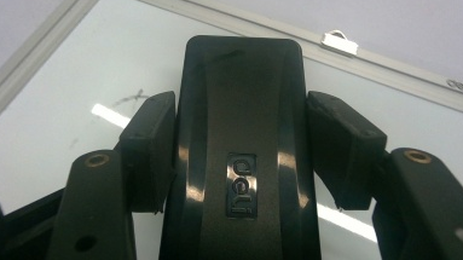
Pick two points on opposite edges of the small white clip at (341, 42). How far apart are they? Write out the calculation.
Actual size ≈ 2.0 cm
Endpoints: (322, 35), (358, 48)
Apparent size = √((358 - 322)² + (48 - 35)²) = 38 px
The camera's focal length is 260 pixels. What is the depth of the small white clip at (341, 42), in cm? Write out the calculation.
Distance from the camera = focal length × actual size / apparent size = 260 × 2.0 / 38 = 13.7 cm
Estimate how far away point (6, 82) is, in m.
0.13
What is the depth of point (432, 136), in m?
0.13
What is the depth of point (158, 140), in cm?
7.4
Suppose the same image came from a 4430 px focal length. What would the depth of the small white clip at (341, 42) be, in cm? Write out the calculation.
Distance from the camera = focal length × actual size / apparent size = 4430 × 2.0 / 38 = 233.2 cm
